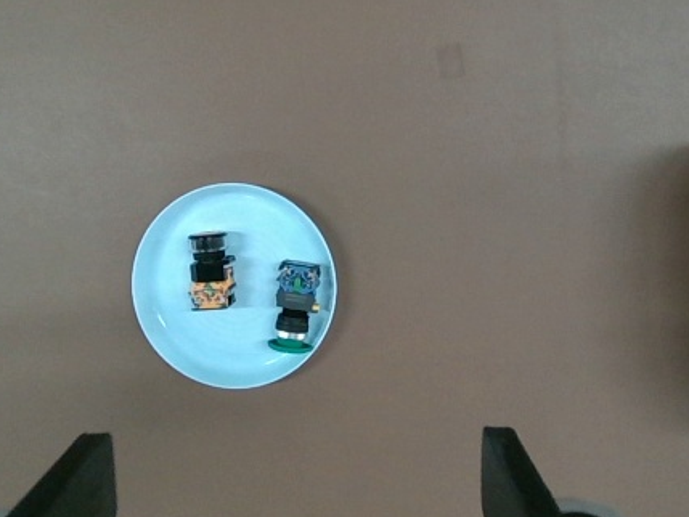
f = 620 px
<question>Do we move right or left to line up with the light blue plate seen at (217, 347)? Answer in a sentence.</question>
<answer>The light blue plate is positioned to the gripper's left.</answer>
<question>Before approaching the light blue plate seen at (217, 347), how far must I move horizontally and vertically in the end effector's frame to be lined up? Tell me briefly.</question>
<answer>The gripper should go 0.105 m left and 0.100 m down.</answer>
